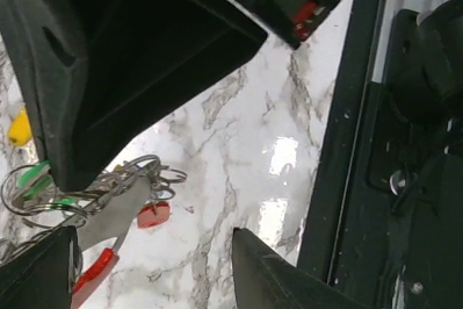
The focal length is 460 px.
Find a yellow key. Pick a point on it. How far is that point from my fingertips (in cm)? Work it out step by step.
Where the fingertips would meet: at (153, 238), depth ≈ 14.9 cm
Yellow key: at (19, 134), depth ≈ 42.3 cm
Ahead = object depth − fingertip depth = 42.3 − 14.9 = 27.4 cm
Right of the fingertips ≈ -13.7 cm
Down from the fingertips ≈ -6.2 cm
Straight-line distance = √(ahead² + right² + down²) = √(27.4² + (-13.7)² + (-6.2)²) = 31.3 cm
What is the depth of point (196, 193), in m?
0.43
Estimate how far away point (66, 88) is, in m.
0.10
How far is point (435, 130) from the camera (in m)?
0.44
